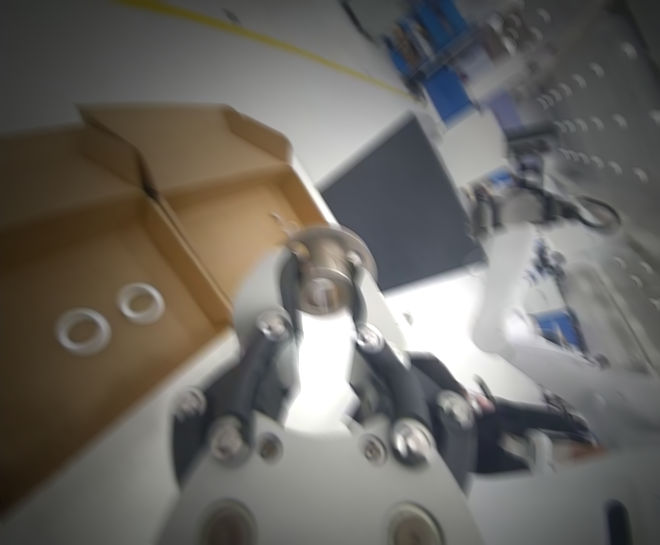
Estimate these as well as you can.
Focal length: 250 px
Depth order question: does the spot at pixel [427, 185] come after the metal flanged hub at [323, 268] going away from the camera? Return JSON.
{"result": true}

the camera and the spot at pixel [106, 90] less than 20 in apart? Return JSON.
{"result": false}

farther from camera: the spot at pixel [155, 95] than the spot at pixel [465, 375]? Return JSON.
{"result": false}

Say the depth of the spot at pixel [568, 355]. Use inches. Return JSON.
{"result_in": 18.1}

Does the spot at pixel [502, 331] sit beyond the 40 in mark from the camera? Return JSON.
{"result": false}

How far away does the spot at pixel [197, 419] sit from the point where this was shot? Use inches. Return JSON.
{"result_in": 2.7}

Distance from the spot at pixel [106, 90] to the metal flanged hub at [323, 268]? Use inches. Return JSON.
{"result_in": 64.9}

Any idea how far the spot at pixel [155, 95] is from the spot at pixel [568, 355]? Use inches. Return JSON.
{"result_in": 76.5}

